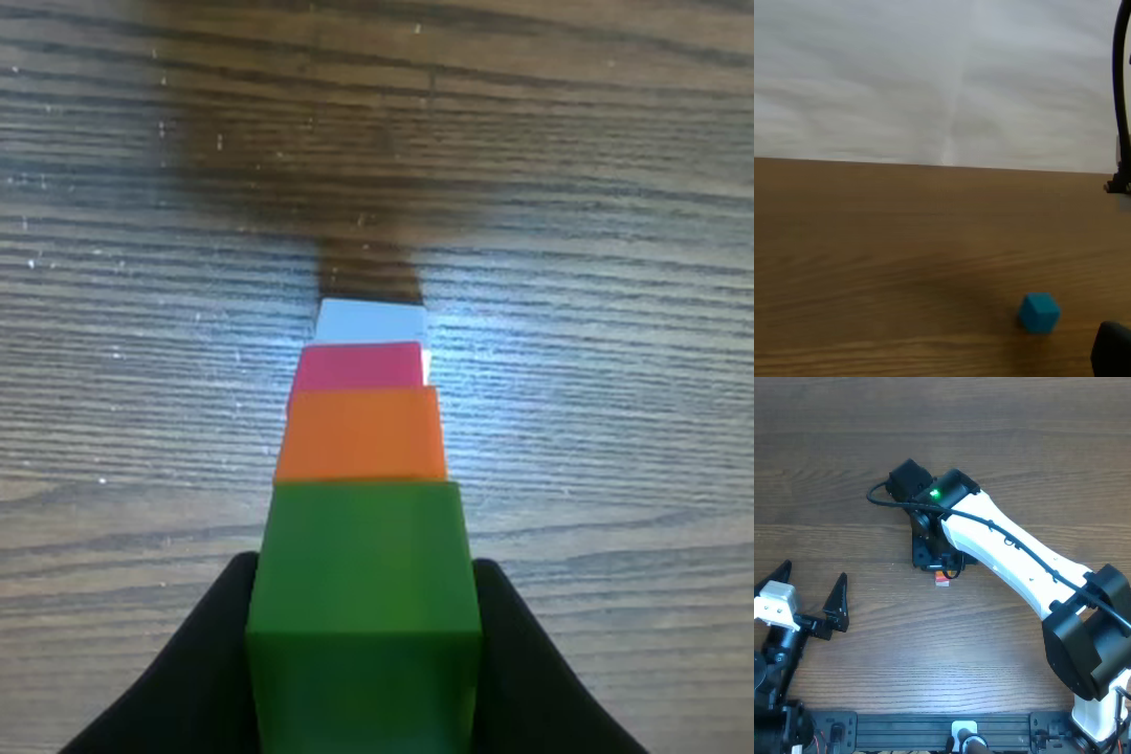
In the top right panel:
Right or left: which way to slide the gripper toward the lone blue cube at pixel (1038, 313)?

My answer: right.

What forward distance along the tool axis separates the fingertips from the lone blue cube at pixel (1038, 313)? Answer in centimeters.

About 20.0cm along the axis.

